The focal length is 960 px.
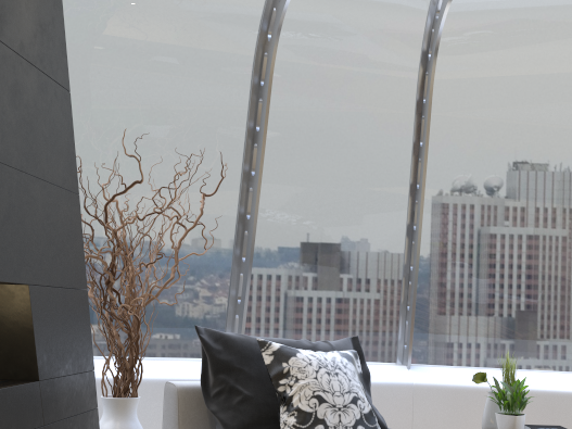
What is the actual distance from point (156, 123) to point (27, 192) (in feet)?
8.32

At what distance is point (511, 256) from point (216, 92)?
2.35 meters

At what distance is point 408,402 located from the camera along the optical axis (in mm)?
6547

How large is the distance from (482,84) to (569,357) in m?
2.04

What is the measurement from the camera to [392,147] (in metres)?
6.76

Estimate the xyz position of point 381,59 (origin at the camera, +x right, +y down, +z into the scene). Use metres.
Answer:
(0.65, -1.06, 6.59)

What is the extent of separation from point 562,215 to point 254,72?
233 centimetres

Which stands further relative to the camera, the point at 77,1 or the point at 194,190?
the point at 194,190

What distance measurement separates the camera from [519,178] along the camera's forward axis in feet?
21.7

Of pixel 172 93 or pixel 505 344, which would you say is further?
pixel 505 344

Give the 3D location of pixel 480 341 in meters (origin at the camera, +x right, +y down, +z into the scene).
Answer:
(1.42, 0.93, 6.91)

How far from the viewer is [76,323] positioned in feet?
15.0

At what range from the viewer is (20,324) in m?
4.00

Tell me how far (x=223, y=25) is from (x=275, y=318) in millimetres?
2056

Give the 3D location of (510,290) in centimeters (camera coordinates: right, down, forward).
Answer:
(160, 54, 678)

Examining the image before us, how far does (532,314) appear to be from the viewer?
6759 mm

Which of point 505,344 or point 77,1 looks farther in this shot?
point 505,344

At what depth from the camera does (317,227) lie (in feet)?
22.2

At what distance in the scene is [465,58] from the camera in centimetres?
656

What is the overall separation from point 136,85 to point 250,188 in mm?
996

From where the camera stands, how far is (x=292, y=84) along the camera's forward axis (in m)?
6.52
